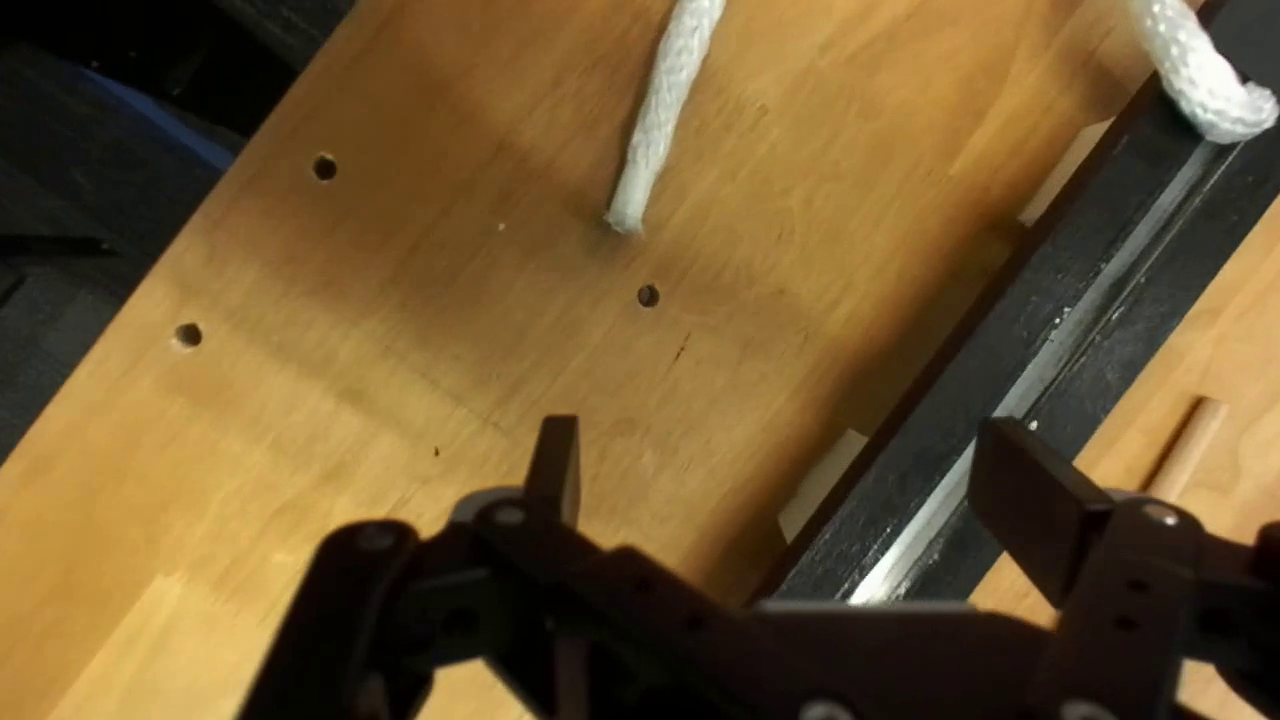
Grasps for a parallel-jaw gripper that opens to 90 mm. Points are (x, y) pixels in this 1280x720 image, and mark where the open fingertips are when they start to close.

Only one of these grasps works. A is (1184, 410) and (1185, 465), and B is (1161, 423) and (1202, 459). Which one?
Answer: B

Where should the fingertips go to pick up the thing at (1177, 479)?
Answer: [[1146, 413], [1220, 466]]

